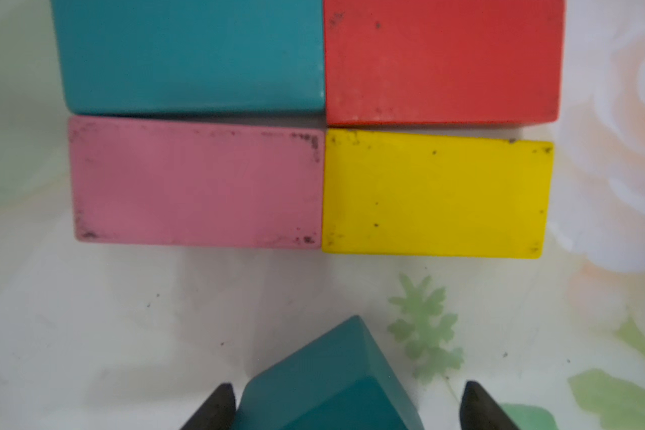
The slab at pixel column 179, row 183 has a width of 0.03 meters.
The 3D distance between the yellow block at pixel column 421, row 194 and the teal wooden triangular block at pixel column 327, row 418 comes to 0.05 meters.
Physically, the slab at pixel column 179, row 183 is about 0.06 meters in length.
